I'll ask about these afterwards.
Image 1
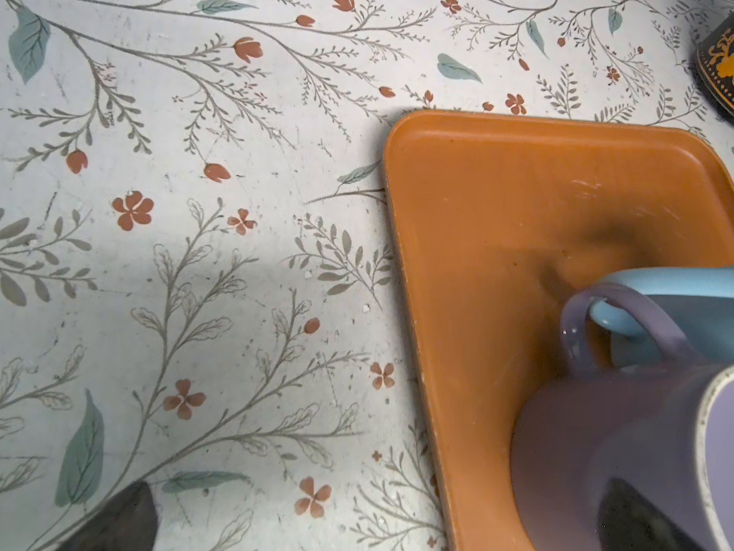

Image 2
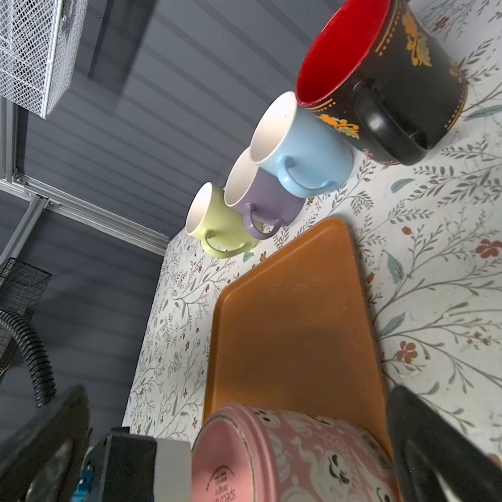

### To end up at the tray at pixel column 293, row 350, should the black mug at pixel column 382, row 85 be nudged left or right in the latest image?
left

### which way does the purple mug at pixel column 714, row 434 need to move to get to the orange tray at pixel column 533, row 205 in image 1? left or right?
left

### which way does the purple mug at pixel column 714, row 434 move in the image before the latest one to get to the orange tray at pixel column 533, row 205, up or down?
up

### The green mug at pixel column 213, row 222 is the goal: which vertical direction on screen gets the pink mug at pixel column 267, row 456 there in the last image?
up

